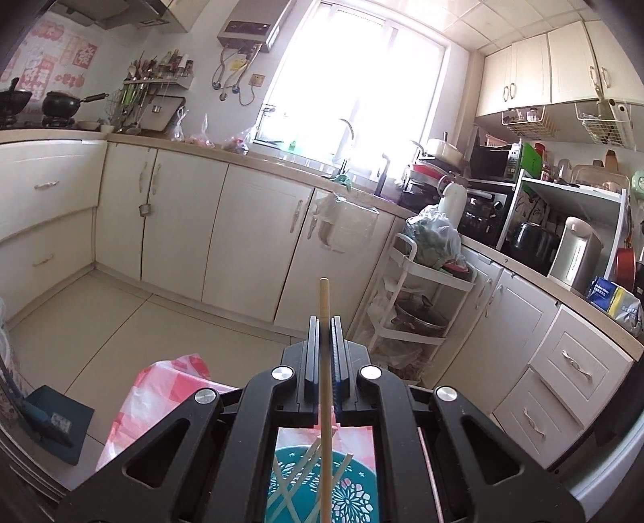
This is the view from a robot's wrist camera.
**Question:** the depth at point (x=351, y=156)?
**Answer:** Roughly 1.485m

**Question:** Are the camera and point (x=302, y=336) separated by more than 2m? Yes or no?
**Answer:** No

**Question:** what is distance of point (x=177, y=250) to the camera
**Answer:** Roughly 1.007m

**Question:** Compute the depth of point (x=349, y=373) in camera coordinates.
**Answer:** Roughly 0.081m

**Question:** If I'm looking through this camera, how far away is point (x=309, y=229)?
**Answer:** Roughly 1.016m

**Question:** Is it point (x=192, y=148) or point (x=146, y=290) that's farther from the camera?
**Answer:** Point (x=146, y=290)

